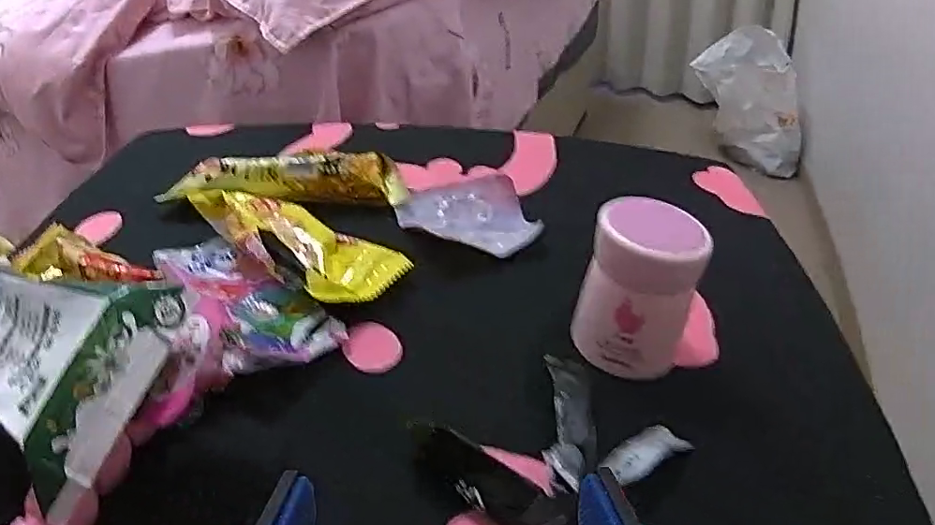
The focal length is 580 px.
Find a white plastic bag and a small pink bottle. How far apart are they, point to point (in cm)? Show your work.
White plastic bag: pixel (749, 75), depth ≈ 141.0 cm
Small pink bottle: pixel (655, 253), depth ≈ 21.7 cm
Gap in the image plane ≈ 110.4 cm
Depth gap = 141.0 − 21.7 = 119.3 cm
Total distance = √(gap in the image plane² + depth gap²) = √(110.4² + 119.3²) = 162.5 cm
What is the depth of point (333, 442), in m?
0.225
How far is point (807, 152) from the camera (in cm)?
142.2
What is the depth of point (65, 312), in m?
0.171
